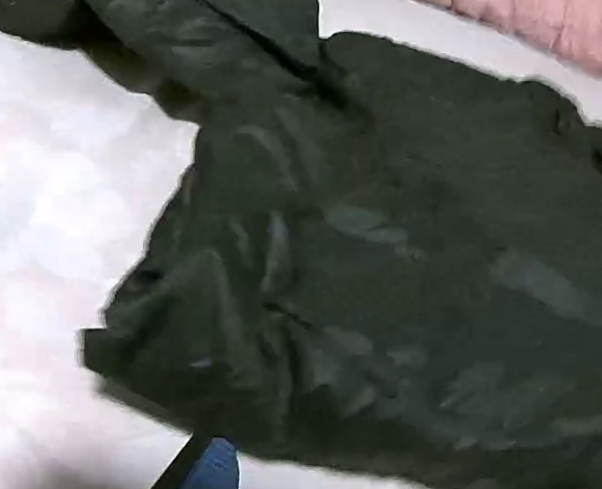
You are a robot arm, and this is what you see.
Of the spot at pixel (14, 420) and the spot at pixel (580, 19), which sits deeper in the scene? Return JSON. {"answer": "spot at pixel (580, 19)"}
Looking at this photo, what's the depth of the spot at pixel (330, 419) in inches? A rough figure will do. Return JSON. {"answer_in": 6}
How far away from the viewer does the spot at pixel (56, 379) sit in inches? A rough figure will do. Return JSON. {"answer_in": 6}
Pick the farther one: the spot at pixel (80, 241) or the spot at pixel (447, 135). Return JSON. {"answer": "spot at pixel (447, 135)"}
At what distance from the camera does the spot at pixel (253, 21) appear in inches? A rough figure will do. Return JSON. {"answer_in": 12}
